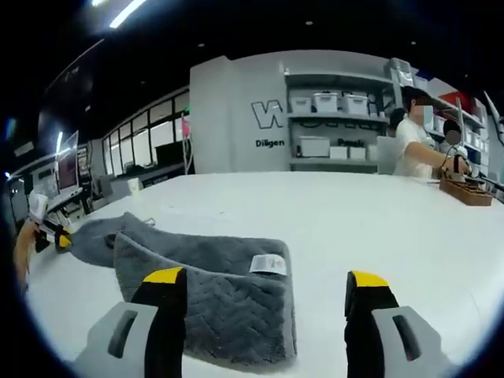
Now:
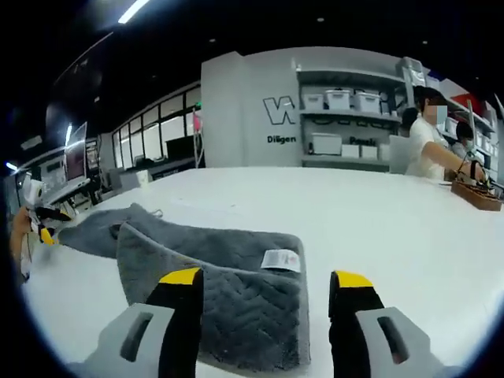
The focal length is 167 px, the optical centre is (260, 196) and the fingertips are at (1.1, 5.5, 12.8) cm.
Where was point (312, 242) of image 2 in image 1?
[299, 245]
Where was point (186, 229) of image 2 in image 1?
[178, 237]
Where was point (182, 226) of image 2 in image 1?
[174, 234]
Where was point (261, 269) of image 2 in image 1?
[249, 273]
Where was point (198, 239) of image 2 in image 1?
[190, 247]
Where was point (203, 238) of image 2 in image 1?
[194, 245]
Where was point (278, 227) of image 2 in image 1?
[266, 233]
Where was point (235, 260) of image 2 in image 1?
[225, 266]
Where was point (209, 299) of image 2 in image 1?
[202, 302]
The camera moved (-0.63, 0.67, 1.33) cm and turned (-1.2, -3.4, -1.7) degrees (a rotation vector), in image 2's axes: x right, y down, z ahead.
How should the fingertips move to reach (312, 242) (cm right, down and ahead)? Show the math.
In image 1: (299, 245)
Lens distortion: small
Without the rotation = (299, 245) rotated by (1.2, 3.4, 1.7) degrees = (308, 243)
Shift in x = 308 - 312 = -4 px, too small to triangulate
Depth: about 25.1 cm
Right of the camera: about 8.2 cm
Down from the camera: about 7.3 cm
From the fingertips = (right, down, depth) - fingertips = (8.2, 7.3, 25.1) - (1.1, 5.5, 12.8) = (7.1, 1.8, 12.3) cm
If I closed now, would that point be between the fingertips? no
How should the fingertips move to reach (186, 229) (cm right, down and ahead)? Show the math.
In image 1: (178, 237)
Lens distortion: too large to triangulate
Depth: about 29.6 cm
Right of the camera: about -14.4 cm
Down from the camera: about 6.4 cm
From the fingertips = (right, down, depth) - fingertips = (-14.4, 6.4, 29.6) - (1.1, 5.5, 12.8) = (-15.5, 0.9, 16.8) cm
If I closed now, would that point be between the fingertips? no
